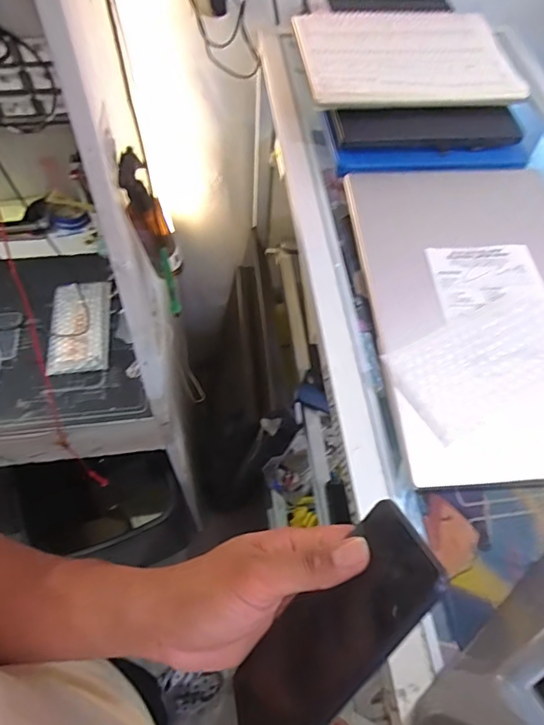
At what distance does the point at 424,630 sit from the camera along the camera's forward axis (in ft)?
1.084

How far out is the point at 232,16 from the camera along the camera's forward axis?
0.680 meters

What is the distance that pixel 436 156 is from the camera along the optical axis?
21.72 inches

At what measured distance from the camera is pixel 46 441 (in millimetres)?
704

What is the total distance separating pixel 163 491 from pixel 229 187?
0.649 meters

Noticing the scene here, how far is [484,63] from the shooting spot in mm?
573

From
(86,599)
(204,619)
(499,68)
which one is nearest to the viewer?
(204,619)

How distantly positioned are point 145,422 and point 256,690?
45.5 cm

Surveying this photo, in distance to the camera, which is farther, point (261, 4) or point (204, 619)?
point (261, 4)

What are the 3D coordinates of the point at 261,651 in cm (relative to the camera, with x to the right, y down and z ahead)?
(-0.6, 17.9, 29.7)

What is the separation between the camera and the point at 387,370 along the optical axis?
1.346 feet

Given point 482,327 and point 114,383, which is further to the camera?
point 114,383

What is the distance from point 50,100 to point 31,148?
19.0 cm

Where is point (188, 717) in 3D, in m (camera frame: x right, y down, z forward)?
(-0.200, 0.850, 1.147)

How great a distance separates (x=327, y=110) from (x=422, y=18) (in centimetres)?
22.5

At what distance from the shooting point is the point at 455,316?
425mm

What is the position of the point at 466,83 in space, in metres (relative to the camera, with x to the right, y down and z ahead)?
(0.230, -0.329, 0.564)

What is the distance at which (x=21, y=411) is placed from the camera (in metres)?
0.685

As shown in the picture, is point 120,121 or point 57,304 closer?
point 120,121

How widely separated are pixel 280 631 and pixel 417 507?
0.139 metres

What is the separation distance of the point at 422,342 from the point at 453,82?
356 millimetres

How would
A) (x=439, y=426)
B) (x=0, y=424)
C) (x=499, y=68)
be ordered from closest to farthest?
(x=439, y=426)
(x=499, y=68)
(x=0, y=424)

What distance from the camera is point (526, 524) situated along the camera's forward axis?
14.50 inches
